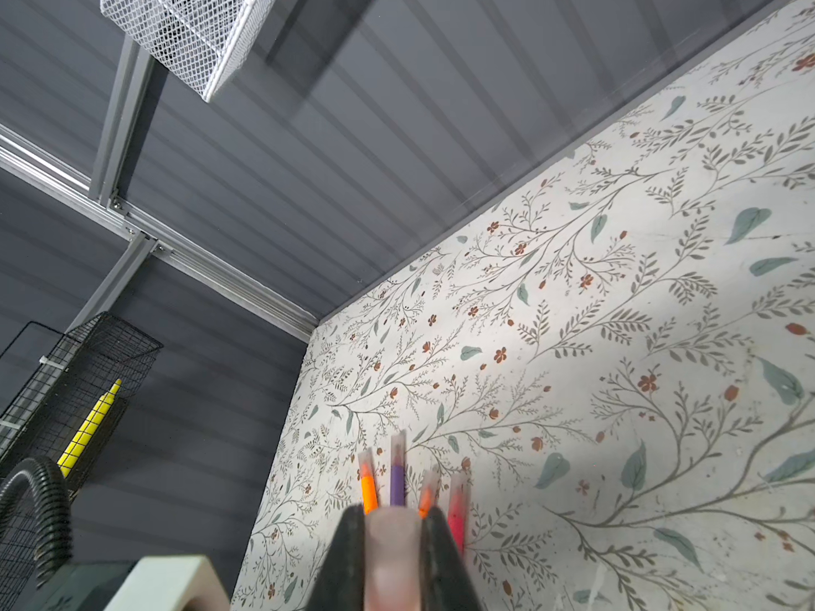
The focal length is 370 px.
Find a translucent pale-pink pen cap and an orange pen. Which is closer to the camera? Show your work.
Translucent pale-pink pen cap: at (393, 562), depth ≈ 7.3 cm
Orange pen: at (368, 487), depth ≈ 44.4 cm
Compare the depths: 7.3 < 44.4
Closer to the camera: translucent pale-pink pen cap
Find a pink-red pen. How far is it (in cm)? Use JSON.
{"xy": [457, 511], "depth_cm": 33.6}
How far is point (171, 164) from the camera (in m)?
0.626
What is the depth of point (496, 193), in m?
0.573
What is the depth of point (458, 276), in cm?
52.3
